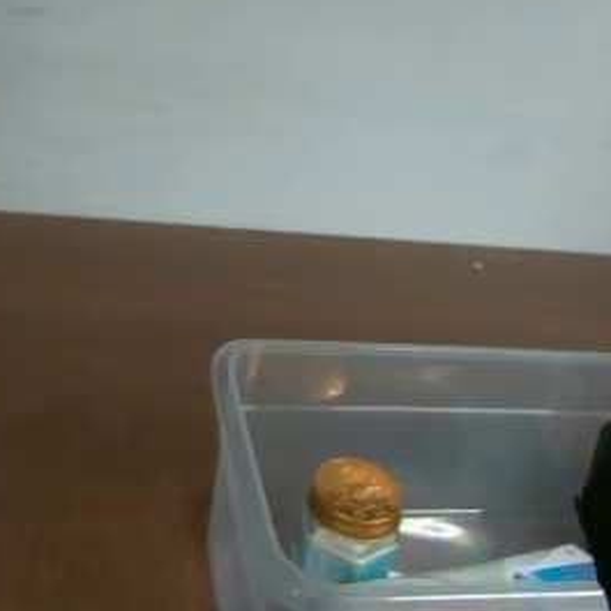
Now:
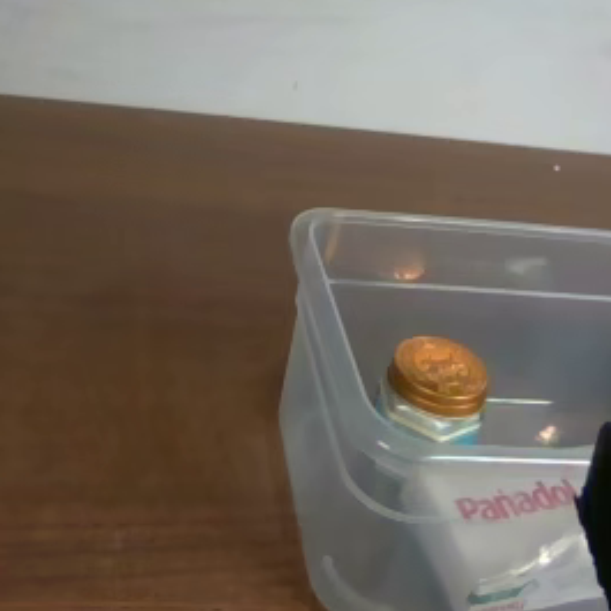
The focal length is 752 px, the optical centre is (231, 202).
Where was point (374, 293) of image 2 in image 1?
[295, 416]
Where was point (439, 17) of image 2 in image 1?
[360, 127]
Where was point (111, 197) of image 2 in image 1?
[47, 313]
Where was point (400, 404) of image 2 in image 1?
[319, 529]
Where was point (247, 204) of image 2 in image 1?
[181, 315]
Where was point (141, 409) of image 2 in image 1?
[73, 540]
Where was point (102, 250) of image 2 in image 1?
[36, 370]
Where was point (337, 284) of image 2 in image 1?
[256, 412]
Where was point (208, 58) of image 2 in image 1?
[143, 169]
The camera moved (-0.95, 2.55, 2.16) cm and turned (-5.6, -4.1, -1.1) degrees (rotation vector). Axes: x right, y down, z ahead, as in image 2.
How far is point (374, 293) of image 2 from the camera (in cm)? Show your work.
Match in image 1: (295, 416)
Lens distortion: small
Without the rotation = (295, 416) rotated by (5.6, 4.1, 1.1) degrees = (344, 342)
Disparity in y = 342 − 293 = 49 px
Pixels from centre = 342 − 202 = 140 px
Depth = (focal length × move down − pixels from centre × move ahead) / disparity = (752 × 2.55 − 140 × 2.16) / 49 = (1917.6 − 302.4) / 49 = 1615.2 / 49 = 33.0 cm
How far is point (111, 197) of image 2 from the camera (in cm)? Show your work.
Match in image 1: (47, 313)
Lens distortion: small
Without the rotation = (47, 313) rotated by (5.6, 4.1, 1.1) degrees = (103, 235)
Disparity in y = 235 − 197 = 38 px
Pixels from centre = 235 − 202 = 33 px
Depth = (focal length × move down − pixels from centre × move ahead) / disparity = (752 × 2.55 − 33 × 2.16) / 38 = (1917.6 − 71.28) / 38 = 1846.32 / 38 = 48.6 cm
